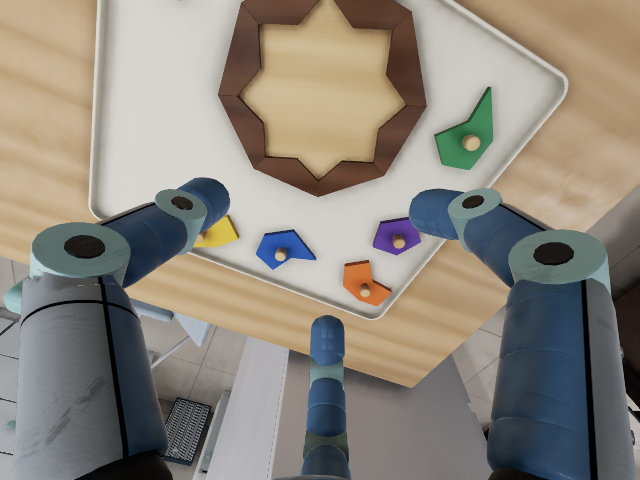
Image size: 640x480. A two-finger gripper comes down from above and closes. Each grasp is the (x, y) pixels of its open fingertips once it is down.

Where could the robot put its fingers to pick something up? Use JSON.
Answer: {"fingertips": [[358, 275], [366, 298]]}

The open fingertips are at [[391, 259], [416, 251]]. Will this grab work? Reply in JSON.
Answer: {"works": false, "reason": "misses"}

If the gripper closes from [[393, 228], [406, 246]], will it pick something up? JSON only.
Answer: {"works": true}

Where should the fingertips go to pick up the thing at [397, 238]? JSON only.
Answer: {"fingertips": [[384, 243], [410, 234]]}

